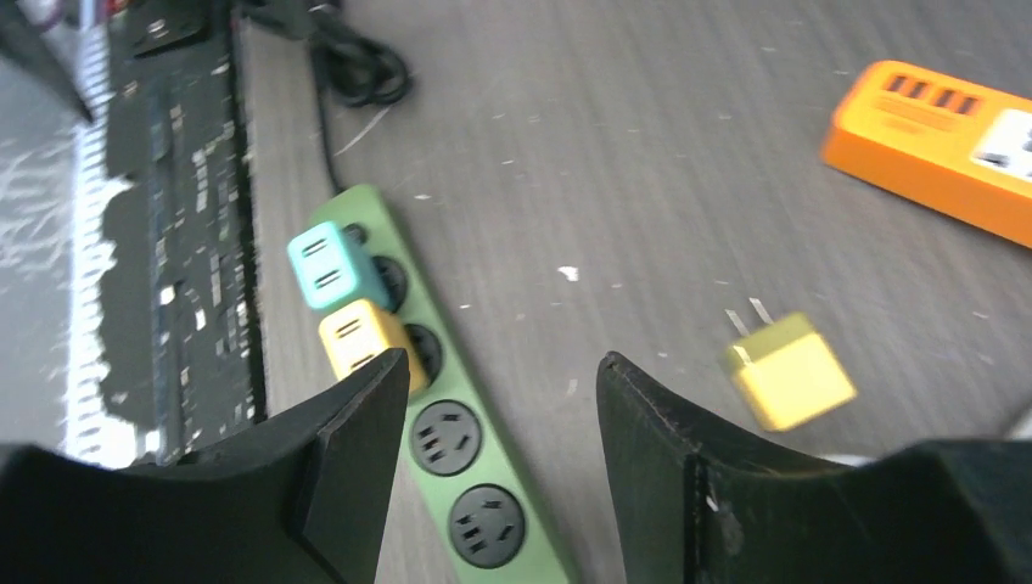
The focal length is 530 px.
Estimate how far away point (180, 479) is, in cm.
5.1
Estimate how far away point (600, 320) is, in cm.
28.7
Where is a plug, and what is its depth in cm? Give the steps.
Location: (790, 377)
Endpoints: (738, 386), (821, 335)
Apparent size = √((821 − 738)² + (386 − 335)²) = 97 px
True size ≈ 4.3 cm
Depth = focal length × true size / apparent size = 530 × 4.3 / 97 = 23.5 cm
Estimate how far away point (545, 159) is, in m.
0.321
